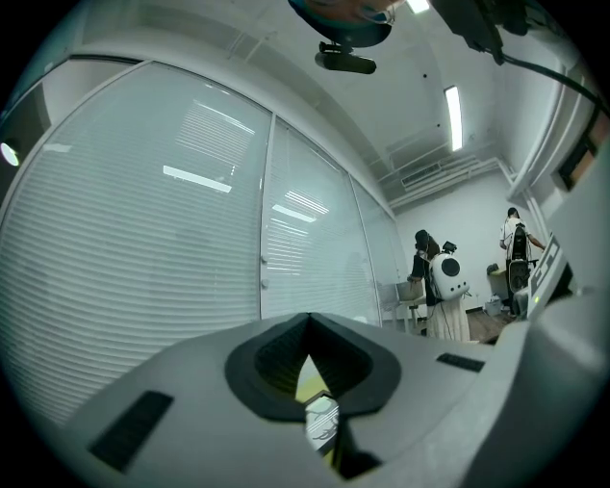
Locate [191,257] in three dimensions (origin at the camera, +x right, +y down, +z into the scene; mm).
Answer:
(-341, 41, 374)

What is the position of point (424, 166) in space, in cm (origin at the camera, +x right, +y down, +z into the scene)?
(265.7, -171.3, 244.5)

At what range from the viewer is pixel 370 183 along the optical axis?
225.8 centimetres

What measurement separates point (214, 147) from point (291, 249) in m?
0.57

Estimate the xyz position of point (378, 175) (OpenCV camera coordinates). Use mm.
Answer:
(1680, -1565, 2924)

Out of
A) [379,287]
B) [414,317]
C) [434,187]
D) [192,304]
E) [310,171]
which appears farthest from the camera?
[434,187]

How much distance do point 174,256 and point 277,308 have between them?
0.39 metres

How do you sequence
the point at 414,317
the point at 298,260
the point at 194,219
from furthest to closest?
the point at 414,317
the point at 298,260
the point at 194,219

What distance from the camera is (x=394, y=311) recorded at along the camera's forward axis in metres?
1.41

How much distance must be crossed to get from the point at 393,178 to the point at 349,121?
1.78m

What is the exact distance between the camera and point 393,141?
2.15m

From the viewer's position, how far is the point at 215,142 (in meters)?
0.51

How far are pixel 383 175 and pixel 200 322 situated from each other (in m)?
3.79

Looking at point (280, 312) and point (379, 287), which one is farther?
point (379, 287)

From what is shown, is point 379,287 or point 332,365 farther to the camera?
point 379,287

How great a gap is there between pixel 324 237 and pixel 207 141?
769mm

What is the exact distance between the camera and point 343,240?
1.00 m

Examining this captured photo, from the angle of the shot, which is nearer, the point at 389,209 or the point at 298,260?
the point at 298,260

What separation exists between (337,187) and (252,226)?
925mm

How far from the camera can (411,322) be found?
1606 mm

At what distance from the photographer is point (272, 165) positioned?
72.5cm

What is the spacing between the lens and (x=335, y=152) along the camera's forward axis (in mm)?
1519

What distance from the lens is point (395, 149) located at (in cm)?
230.6
